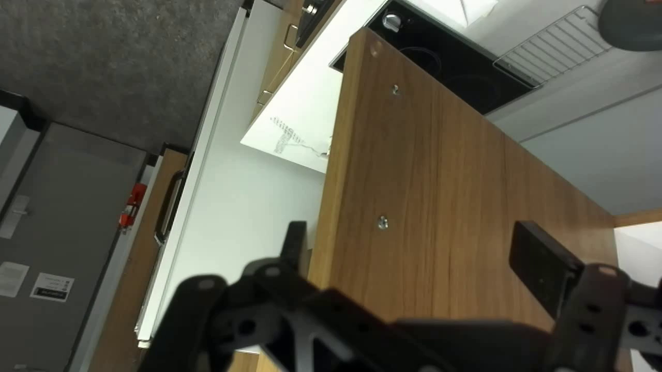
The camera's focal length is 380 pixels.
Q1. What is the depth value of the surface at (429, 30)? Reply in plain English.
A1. In this image, the depth of the surface at (429, 30) is roughly 90.9 centimeters.

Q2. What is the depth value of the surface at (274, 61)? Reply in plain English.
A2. In this image, the depth of the surface at (274, 61) is roughly 169.4 centimeters.

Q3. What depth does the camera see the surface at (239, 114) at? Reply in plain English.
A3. In this image, the depth of the surface at (239, 114) is roughly 182.9 centimeters.

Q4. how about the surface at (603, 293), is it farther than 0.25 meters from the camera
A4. no

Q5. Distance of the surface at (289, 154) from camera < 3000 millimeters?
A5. yes

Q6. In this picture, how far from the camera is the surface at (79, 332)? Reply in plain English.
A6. From the viewpoint of this photo, the surface at (79, 332) is 380.4 centimeters away.

